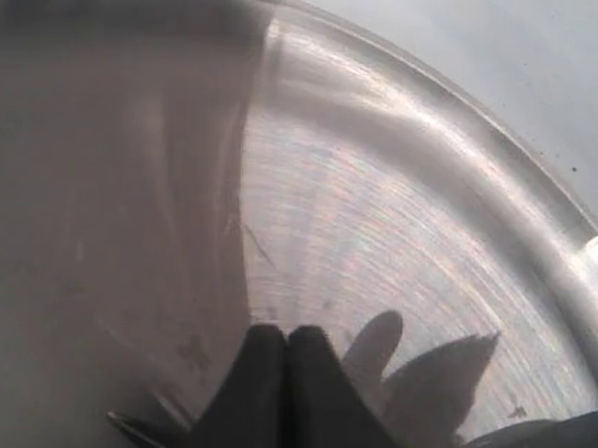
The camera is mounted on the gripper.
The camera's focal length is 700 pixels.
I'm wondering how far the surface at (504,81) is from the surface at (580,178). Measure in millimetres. roughly 39 mm
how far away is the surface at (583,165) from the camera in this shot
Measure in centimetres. Looks like 23.1 cm.
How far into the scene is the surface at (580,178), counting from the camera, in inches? It's roughly 8.9 in from the lens.
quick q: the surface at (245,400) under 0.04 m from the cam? no
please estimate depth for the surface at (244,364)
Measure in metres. 0.101 m or so.
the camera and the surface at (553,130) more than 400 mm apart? no
